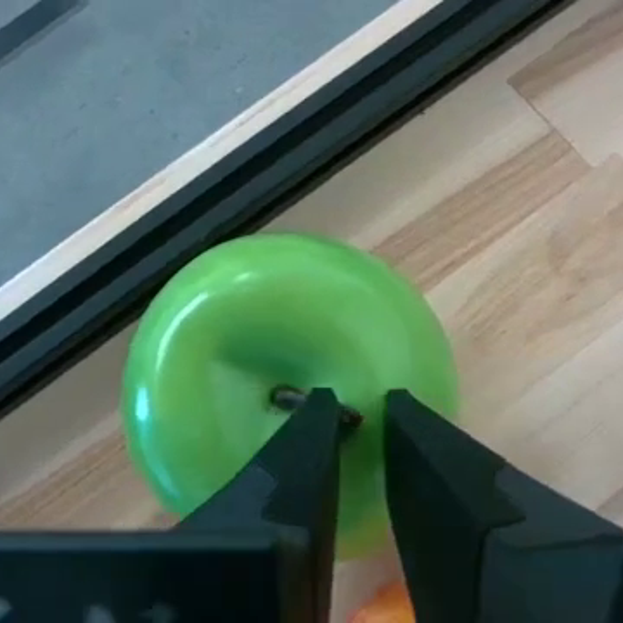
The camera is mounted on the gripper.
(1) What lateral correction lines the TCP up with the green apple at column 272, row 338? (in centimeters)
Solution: left by 1.8
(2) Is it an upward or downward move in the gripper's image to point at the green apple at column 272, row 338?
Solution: up
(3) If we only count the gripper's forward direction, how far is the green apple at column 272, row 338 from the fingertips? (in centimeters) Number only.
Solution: 0.8
